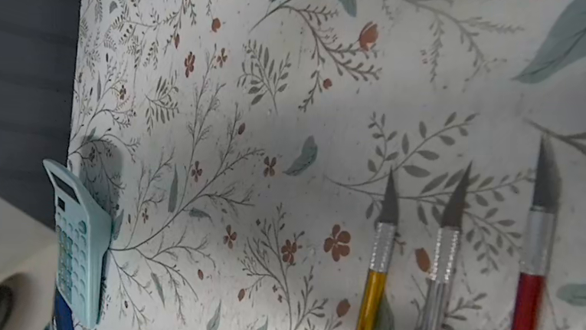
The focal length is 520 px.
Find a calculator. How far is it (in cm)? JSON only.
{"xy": [81, 224], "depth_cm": 48.9}
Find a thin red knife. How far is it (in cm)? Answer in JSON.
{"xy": [541, 214], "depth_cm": 17.0}
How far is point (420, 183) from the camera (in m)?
0.216
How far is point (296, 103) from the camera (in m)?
0.282
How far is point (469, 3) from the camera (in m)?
0.202
